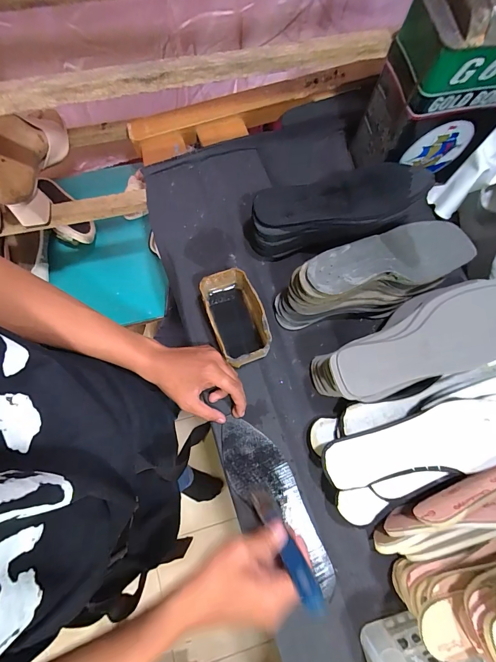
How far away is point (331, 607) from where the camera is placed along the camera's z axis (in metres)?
0.423

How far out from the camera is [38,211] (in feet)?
1.793

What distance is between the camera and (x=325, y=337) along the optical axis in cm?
51.5

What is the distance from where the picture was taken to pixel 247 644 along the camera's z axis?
43.85 inches

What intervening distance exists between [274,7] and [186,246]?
64.5 centimetres

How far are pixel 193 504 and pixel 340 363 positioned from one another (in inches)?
40.38

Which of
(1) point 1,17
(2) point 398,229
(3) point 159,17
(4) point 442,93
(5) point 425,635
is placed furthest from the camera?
(3) point 159,17

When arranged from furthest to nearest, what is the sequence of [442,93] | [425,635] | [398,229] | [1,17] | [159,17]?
1. [159,17]
2. [1,17]
3. [398,229]
4. [442,93]
5. [425,635]

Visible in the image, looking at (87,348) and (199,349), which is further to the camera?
(199,349)

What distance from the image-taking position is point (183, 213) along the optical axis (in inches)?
22.04

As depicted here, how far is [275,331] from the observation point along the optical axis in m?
0.534

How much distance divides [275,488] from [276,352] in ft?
0.632

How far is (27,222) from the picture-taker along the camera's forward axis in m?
0.555

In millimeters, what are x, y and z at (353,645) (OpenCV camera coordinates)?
(132, 393, 413)

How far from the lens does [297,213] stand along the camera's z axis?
47.0 centimetres

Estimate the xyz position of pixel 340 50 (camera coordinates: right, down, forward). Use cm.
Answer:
(11.6, -35.2, 41.7)

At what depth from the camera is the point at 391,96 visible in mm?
448

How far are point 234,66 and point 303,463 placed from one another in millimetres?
524

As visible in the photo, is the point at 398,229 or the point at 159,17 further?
the point at 159,17

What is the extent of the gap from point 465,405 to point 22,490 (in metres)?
0.461

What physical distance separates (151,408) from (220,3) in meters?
0.845

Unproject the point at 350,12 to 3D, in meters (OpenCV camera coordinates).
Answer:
(0.234, -0.730, 0.760)

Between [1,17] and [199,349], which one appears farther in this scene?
[1,17]
